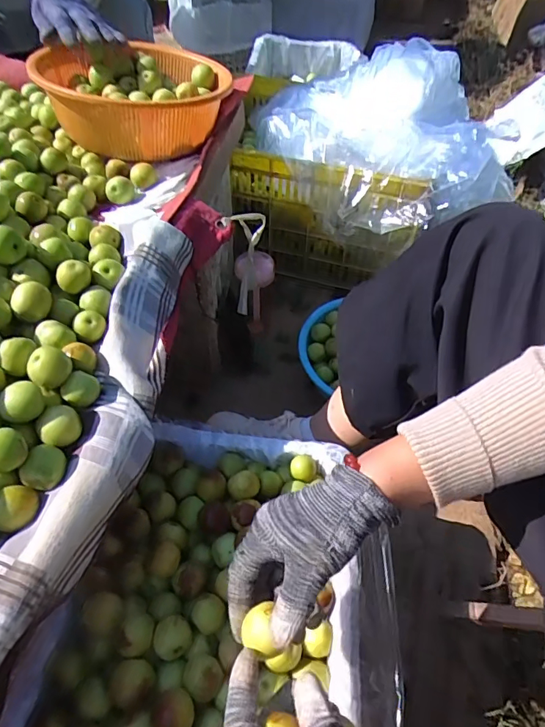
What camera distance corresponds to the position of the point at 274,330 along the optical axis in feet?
3.284

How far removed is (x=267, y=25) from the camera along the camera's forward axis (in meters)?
1.866

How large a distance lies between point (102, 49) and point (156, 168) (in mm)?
263

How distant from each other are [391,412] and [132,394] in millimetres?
306

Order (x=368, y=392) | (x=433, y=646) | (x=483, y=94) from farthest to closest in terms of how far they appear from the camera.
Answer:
(x=483, y=94) > (x=433, y=646) > (x=368, y=392)

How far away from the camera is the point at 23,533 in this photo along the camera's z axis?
33.5 centimetres

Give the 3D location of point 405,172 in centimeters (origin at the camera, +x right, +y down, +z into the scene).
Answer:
(23.8, -34.2, 83.9)

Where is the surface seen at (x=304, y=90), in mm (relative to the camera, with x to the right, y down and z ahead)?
(72, -614, 1053)

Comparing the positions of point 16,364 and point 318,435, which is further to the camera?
point 318,435

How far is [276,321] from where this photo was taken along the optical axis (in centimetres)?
102.7

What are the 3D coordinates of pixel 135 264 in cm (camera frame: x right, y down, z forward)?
(-14.6, -10.5, 50.1)

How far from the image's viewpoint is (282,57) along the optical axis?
159.1 cm

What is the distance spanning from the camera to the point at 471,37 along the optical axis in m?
2.190

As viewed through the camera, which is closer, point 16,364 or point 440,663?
point 16,364

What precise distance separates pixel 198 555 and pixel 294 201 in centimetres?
73.1

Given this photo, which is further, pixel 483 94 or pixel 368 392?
pixel 483 94

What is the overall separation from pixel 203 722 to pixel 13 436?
287 millimetres

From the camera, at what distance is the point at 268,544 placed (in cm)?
33.7

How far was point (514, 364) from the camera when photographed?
1.099 feet

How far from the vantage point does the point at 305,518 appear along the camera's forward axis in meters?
0.325

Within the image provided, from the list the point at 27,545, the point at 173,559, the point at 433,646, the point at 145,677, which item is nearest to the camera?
the point at 27,545

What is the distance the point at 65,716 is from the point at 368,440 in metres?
0.429

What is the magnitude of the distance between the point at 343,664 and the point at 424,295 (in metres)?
0.348
